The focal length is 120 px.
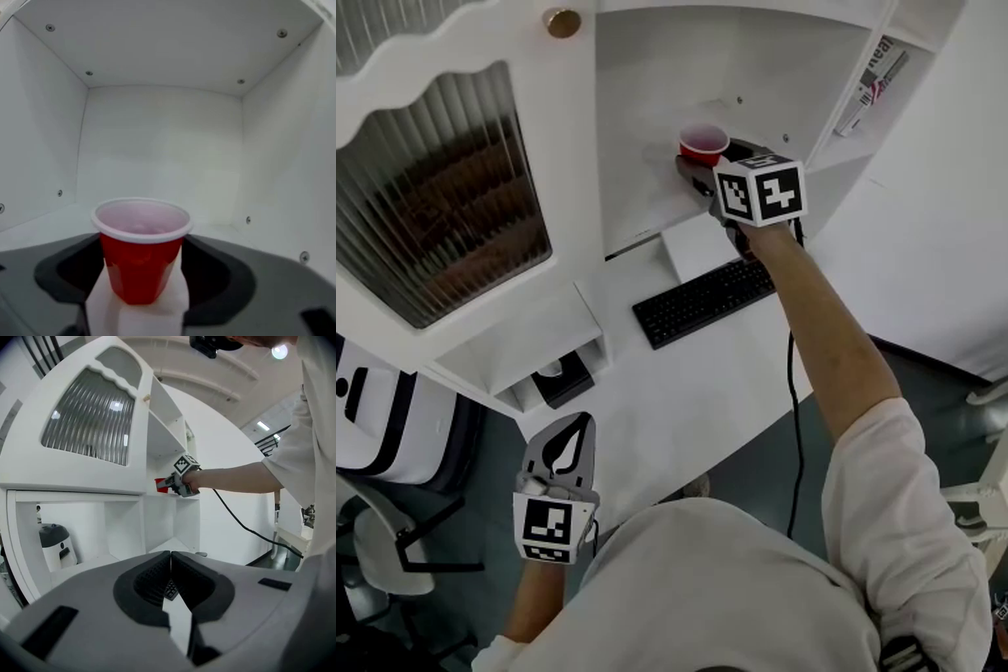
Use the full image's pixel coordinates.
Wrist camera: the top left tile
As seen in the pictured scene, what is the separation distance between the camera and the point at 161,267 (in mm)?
70

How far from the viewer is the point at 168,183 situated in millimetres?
265

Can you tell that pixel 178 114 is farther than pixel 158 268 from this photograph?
Yes

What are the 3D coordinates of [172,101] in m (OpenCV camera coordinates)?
(0.014, -0.148, 0.263)

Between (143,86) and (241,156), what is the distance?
27.6 cm

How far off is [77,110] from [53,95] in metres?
0.075

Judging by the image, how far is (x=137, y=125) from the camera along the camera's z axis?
0.847 ft

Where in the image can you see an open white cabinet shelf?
(26, 231)

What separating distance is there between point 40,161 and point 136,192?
0.197m

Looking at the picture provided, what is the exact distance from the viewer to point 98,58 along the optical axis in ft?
0.532

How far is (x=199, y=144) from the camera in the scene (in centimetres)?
26.9

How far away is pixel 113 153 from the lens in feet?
0.836

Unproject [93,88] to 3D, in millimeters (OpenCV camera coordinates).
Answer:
(-180, -207, 248)

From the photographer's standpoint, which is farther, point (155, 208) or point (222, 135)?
point (222, 135)

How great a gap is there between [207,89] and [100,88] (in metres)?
0.259

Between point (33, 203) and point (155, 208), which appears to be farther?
point (33, 203)

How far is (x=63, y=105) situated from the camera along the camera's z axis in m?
0.178

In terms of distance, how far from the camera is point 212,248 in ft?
0.212
